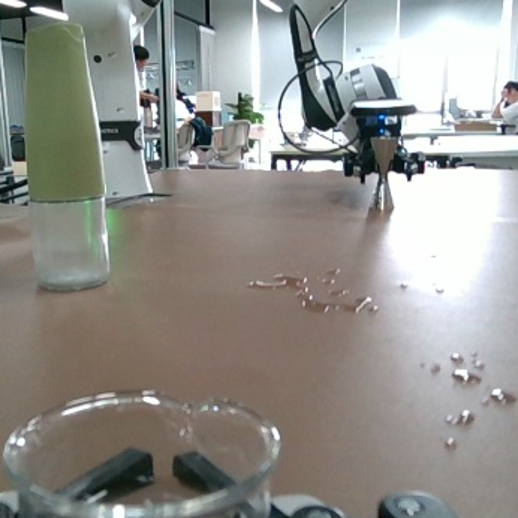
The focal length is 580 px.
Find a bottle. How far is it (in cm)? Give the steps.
Pixel: (62, 132)
Edge pixels: (56, 24), (72, 289)
Span in the image = √((72 − 56)² + (289 − 24)²) = 265 px
True span ≈ 23.3 cm
Depth = focal length × true span / span in the image = 580 × 23.3 / 265 = 51.0 cm
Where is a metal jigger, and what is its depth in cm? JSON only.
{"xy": [385, 144], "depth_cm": 95.9}
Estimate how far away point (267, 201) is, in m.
1.077
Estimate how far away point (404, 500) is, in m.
0.109
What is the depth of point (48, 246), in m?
0.529
